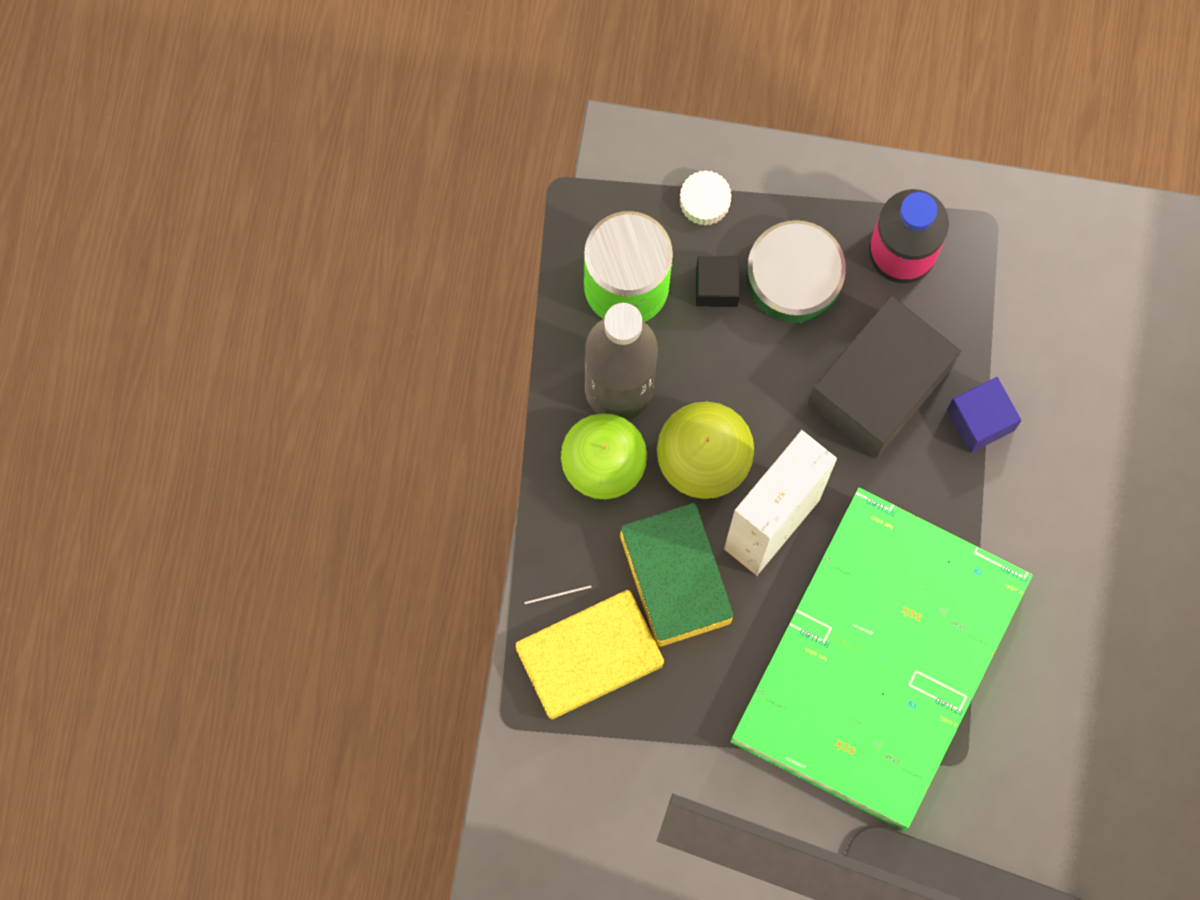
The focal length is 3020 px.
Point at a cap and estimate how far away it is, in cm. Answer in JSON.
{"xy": [705, 198], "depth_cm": 264.7}
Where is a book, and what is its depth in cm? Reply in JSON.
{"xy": [881, 659], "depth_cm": 254.8}
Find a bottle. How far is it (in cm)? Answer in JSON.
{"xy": [620, 363], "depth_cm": 246.3}
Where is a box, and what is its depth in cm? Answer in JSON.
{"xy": [779, 502], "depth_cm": 242.8}
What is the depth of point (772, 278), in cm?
261.6
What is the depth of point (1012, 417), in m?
2.583
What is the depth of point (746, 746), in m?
2.559
